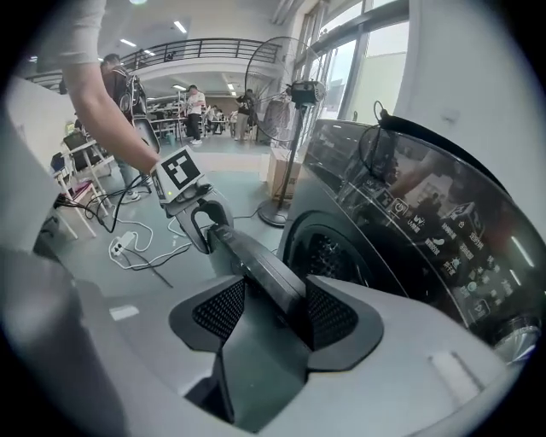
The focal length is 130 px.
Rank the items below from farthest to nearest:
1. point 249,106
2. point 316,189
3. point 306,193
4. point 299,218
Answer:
point 249,106, point 299,218, point 306,193, point 316,189

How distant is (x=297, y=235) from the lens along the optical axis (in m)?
0.419

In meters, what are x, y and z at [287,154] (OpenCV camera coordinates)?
(0.143, -0.637, 1.278)

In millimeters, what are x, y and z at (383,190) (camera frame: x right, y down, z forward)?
(129, -29, 124)

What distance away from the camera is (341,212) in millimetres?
201

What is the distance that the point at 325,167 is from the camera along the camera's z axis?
244mm

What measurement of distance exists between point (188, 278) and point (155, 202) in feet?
3.249

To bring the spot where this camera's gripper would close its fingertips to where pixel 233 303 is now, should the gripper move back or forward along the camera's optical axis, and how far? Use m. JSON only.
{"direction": "back", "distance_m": 0.027}

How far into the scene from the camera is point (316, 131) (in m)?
0.276

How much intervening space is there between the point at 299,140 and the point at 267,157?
1.773 metres

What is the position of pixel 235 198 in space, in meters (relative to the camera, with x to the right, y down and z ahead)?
(-0.406, -0.178, 1.319)

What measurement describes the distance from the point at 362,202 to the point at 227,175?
178.7cm

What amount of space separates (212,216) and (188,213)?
7.1 centimetres

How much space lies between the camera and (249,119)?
126.33 inches

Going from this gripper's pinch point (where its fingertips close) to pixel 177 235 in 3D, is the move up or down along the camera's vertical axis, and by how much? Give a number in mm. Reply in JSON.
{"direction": "down", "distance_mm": 108}

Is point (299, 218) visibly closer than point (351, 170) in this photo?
No

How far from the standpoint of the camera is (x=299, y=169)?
1.201m

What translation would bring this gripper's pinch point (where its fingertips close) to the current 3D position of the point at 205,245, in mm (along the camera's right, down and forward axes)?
(-129, 6, 125)

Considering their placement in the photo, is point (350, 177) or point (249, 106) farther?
point (249, 106)

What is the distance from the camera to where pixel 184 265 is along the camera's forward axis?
2.327 ft

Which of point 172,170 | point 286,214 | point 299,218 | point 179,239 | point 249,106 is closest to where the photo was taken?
point 172,170

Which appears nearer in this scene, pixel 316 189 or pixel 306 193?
pixel 316 189

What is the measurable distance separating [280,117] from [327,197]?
3259mm

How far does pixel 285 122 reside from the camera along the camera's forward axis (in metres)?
2.673

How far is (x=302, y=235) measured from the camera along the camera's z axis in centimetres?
38.5

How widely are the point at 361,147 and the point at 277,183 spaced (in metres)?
1.157

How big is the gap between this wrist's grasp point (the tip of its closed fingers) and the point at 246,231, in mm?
946
